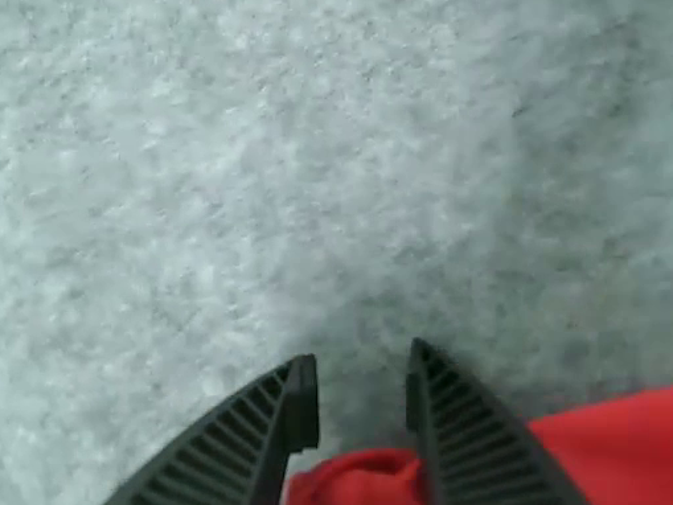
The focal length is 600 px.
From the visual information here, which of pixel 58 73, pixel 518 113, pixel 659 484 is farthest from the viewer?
pixel 58 73

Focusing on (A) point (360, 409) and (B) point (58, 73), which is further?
(B) point (58, 73)

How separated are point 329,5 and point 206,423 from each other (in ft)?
0.295

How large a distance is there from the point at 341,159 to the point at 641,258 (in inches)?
2.36

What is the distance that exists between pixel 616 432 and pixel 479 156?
5.4cm

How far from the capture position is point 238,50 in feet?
0.453

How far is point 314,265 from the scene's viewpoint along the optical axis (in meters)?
0.124

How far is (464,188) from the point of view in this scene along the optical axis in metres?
0.115

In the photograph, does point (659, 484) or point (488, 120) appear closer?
point (659, 484)

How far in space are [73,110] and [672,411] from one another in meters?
0.148

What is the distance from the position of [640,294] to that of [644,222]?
1.2 centimetres

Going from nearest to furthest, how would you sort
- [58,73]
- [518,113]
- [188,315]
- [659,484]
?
1. [659,484]
2. [518,113]
3. [188,315]
4. [58,73]

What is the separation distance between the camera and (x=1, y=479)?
14.7cm

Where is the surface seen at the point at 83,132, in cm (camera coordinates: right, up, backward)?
(-6.3, 3.0, -15.2)

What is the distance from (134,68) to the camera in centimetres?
14.9

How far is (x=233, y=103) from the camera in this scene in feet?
0.449

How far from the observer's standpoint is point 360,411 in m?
0.116

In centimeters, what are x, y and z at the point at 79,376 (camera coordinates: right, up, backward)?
(-6.1, -2.9, -14.3)

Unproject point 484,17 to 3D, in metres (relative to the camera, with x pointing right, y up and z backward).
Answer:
(0.029, 0.046, -0.118)

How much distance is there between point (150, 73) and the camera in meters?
0.147

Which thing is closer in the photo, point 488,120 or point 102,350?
point 488,120

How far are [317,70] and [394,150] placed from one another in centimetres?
2.6

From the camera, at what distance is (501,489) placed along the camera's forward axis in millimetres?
84
